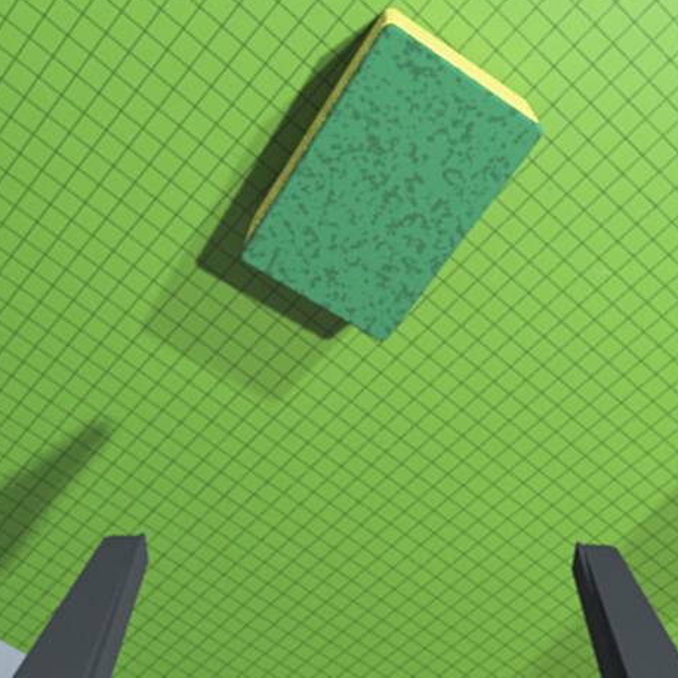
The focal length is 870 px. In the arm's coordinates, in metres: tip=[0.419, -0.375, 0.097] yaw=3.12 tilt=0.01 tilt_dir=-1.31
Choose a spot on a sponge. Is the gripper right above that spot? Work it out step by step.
Sponge: pixel (390, 178)
Going straight down, the gripper lands at: (371, 175)
Error right in the image ≈ 0.006 m
Error up in the image ≈ -0.001 m
Image right, in the arm's axes = (cos(yaw), sin(yaw)) = (cos(3.12), sin(3.12)) = (-1.000, 0.022)
Image up, in the arm's axes = (-sin(yaw), cos(yaw)) = (-0.022, -1.000)
Move = error right · image right + error up · image up = 0.006 · (-1.000, 0.022) + (-0.001) · (-0.022, -1.000) = (-0.006, 0.001) m
Goal = tip + move = (0.419, -0.375) + (-0.006, 0.001) = (0.413, -0.374) m
Distance to move = √((-0.006)² + 0.001²) = 0.006 m
Lined up (within 0.02 m)? 0.006 < 0.02, so yes
